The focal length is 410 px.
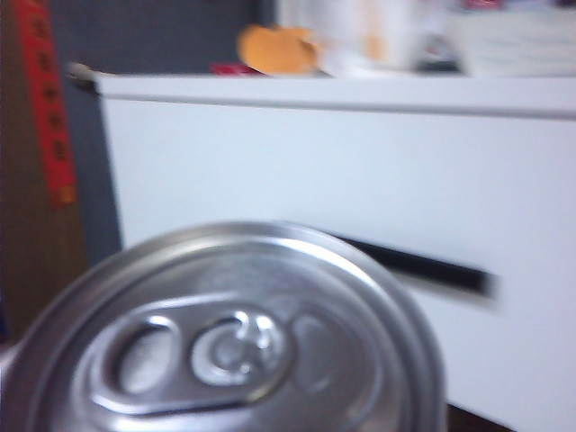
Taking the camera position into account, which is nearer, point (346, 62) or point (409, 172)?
point (409, 172)

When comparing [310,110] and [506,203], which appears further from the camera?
[310,110]

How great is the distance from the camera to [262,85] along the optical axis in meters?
0.30

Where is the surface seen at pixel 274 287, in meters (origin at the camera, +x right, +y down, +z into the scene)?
(-0.009, 0.037, 0.206)

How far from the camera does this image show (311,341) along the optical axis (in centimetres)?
17.9

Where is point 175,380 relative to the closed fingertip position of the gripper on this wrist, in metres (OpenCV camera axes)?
(-0.038, 0.029, 0.068)

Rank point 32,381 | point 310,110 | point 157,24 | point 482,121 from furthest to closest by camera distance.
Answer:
point 157,24 → point 310,110 → point 482,121 → point 32,381

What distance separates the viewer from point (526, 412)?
0.797ft

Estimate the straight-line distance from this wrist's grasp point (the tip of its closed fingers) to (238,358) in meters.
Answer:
0.08

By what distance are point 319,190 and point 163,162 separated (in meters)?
0.16

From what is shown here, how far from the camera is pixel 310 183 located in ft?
0.95

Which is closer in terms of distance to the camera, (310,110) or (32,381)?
(32,381)

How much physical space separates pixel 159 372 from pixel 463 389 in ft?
0.64

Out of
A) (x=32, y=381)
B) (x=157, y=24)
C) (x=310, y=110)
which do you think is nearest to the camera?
(x=32, y=381)

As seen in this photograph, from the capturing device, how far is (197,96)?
1.092 feet

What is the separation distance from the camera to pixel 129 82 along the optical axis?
0.38 metres

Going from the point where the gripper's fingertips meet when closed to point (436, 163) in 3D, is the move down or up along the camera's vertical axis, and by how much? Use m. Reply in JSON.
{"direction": "up", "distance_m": 0.067}

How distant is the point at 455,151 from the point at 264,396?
0.543 ft

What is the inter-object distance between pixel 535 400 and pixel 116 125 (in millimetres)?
401

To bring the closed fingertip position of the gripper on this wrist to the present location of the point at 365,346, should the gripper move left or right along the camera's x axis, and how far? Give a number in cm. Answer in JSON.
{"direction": "right", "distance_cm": 4.1}

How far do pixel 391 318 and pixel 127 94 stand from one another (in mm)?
316

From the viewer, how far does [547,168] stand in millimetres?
210

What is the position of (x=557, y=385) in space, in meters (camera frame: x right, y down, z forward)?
(0.149, 0.096, 0.230)

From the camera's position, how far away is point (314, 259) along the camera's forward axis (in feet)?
0.74

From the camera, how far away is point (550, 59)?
0.889 ft

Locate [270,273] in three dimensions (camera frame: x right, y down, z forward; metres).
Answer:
(-0.012, 0.031, 0.216)

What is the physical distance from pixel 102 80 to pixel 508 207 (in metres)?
0.37
